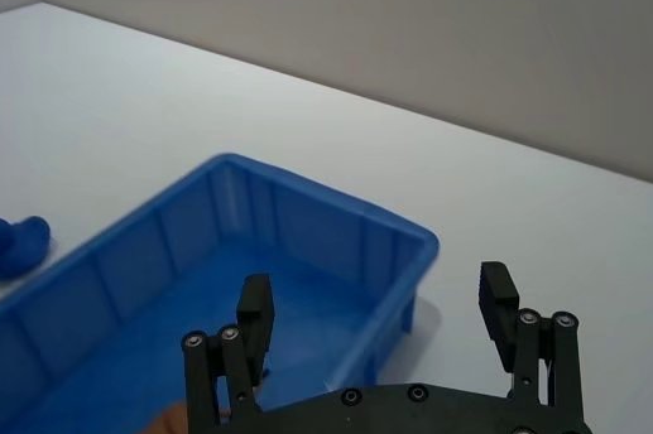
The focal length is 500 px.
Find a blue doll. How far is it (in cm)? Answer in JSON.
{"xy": [3, 246], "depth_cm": 34.1}
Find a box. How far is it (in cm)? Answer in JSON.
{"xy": [325, 217], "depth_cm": 33.5}
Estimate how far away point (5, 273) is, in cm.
34.5
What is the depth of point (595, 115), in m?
0.468
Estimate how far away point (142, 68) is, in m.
0.639
